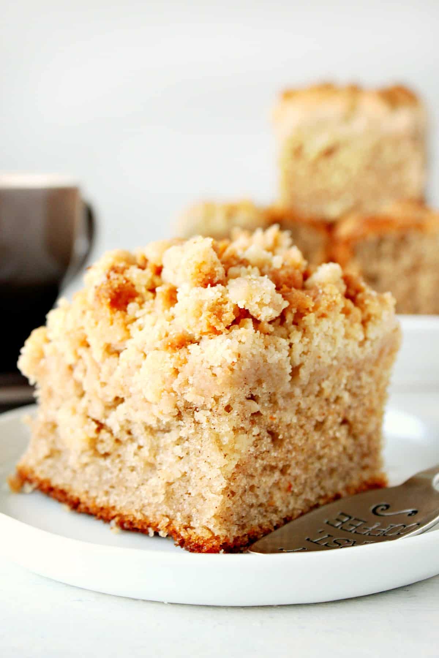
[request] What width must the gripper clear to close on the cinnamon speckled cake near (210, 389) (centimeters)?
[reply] 6.9 centimeters
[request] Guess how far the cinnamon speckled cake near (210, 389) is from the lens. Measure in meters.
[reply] 0.249 meters
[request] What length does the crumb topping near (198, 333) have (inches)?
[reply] 3.2 inches
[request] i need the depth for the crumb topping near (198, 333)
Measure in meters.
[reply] 0.253 meters
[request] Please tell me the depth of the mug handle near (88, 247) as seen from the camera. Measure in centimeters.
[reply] 46.5 centimeters
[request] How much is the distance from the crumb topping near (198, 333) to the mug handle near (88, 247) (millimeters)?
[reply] 219 millimeters
